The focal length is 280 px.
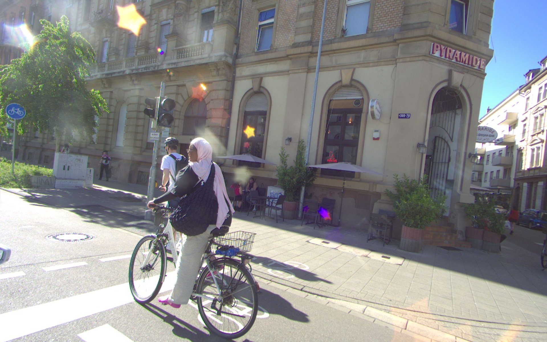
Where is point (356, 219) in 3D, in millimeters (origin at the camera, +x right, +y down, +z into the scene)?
(2837, 1383, 9786)

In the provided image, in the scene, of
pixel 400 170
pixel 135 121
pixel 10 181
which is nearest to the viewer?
pixel 400 170

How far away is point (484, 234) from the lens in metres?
9.03

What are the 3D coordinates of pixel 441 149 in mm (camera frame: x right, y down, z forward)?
(6045, -1005, 10189)

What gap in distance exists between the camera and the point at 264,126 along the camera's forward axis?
14.8 meters

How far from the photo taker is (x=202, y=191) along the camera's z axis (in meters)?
2.73

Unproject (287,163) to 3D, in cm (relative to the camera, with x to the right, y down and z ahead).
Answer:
(52, -58, 1120)

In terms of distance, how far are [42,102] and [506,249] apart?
18795mm

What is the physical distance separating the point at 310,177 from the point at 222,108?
5.65 meters

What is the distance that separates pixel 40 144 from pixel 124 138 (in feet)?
41.5

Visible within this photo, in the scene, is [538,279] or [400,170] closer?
[538,279]

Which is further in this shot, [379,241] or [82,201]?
[82,201]

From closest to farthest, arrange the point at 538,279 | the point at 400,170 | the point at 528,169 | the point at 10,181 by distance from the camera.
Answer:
1. the point at 538,279
2. the point at 400,170
3. the point at 10,181
4. the point at 528,169

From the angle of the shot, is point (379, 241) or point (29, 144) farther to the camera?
point (29, 144)

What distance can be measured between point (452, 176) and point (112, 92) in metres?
19.9

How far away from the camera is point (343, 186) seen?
391 inches

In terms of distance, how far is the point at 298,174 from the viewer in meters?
10.0

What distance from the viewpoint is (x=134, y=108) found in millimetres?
16919

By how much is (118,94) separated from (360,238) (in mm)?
16892

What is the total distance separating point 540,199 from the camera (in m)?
27.7

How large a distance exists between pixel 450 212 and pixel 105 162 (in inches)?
681

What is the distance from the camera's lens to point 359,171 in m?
8.54

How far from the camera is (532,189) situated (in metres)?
29.9
